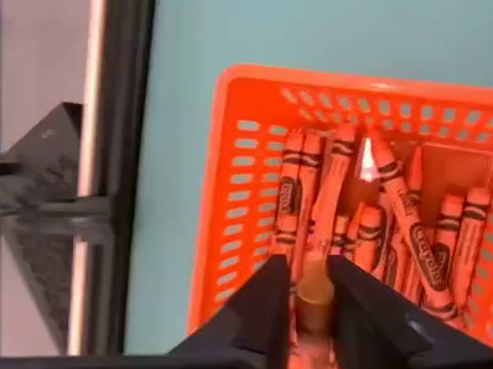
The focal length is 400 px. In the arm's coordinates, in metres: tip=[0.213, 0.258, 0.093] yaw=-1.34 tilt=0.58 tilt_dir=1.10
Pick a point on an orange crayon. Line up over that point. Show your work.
Orange crayon: pixel (367, 245)
Spot straight below the gripper: (358, 256)
Gap right in the image ≈ 0.003 m
Gap up in the image ≈ 0.003 m
Image right, in the arm's axes = (cos(yaw), sin(yaw)) = (cos(-1.34), sin(-1.34)) = (0.229, -0.973)
Image up, in the arm's axes = (-sin(yaw), cos(yaw)) = (0.973, 0.229)
Move = gap right · image right + gap up · image up = 0.003 · (0.229, -0.973) + 0.003 · (0.973, 0.229) = (0.004, -0.002) m
Goal = tip + move = (0.213, 0.258) + (0.004, -0.002) = (0.217, 0.256) m
Length of the move = √(0.004² + (-0.002)²) = 0.004 m
Lined up before the move (within 0.02 m)? 0.004 < 0.02, so yes
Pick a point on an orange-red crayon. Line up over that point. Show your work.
Orange-red crayon: pixel (473, 213)
Spot straight below the gripper: (358, 256)
Gap right in the image ≈ 0.041 m
Gap up in the image ≈ 0.016 m
Image right, in the arm's axes = (cos(yaw), sin(yaw)) = (cos(-1.34), sin(-1.34)) = (0.229, -0.973)
Image up, in the arm's axes = (-sin(yaw), cos(yaw)) = (0.973, 0.229)
Move = gap right · image right + gap up · image up = 0.041 · (0.229, -0.973) + 0.016 · (0.973, 0.229) = (0.025, -0.036) m
Goal = tip + move = (0.213, 0.258) + (0.025, -0.036) = (0.238, 0.222) m
Length of the move = √(0.025² + (-0.036)²) = 0.044 m
Lined up before the move (within 0.02 m)? 0.044 ≥ 0.02, so no
